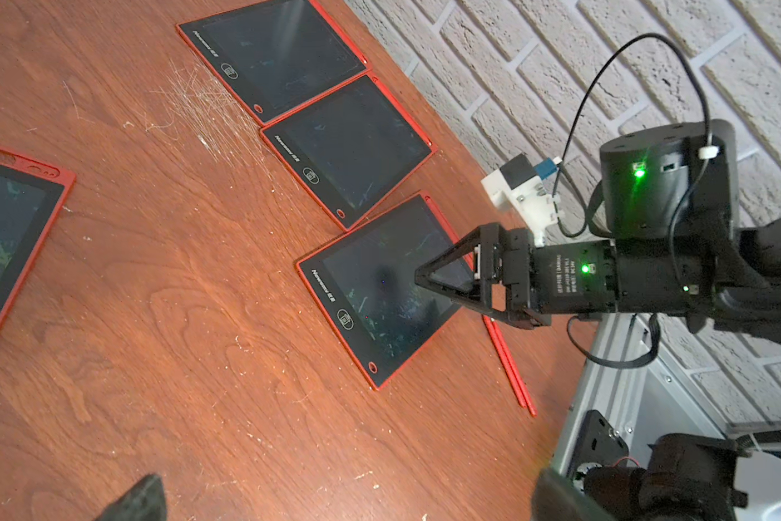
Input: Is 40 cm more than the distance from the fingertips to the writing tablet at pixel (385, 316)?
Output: Yes.
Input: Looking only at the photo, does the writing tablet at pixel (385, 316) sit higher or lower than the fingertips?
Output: Higher.
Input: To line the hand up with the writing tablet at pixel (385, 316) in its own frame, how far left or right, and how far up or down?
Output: 3.3 cm to the right; 13.2 cm down.
